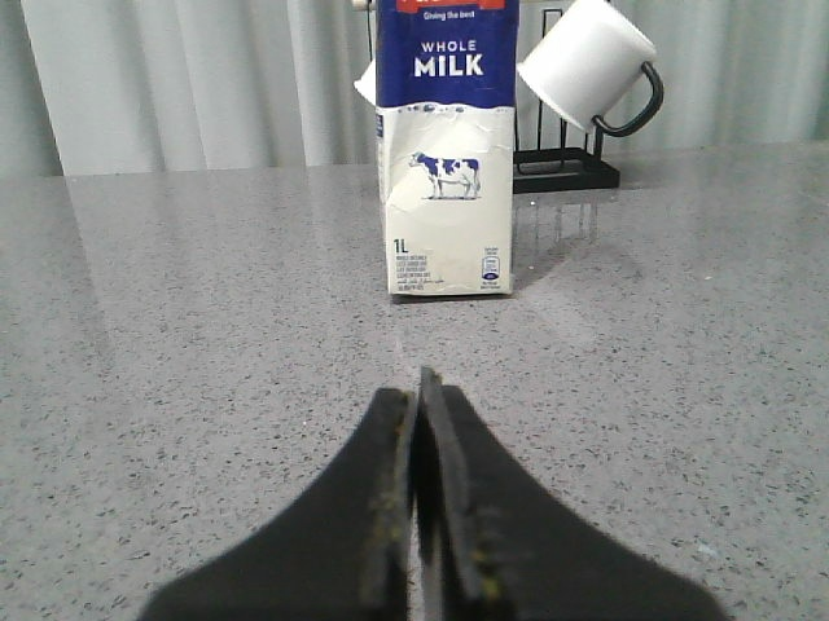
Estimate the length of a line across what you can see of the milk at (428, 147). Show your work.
Physical size ~ 7.2 cm
Endpoints: (378, 147), (512, 147)
Size in pixels = 512 - 378 = 134 px
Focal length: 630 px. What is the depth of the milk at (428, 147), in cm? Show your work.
Depth = focal length * physical size / size in pixels = 630 * 7.2 / 134 = 33.9 cm
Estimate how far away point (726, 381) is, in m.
0.287
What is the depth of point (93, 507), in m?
0.232
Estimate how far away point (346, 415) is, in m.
0.277
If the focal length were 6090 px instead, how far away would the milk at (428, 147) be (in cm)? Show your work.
Depth = focal length * physical size / size in pixels = 6090 * 7.2 / 134 = 327.2 cm
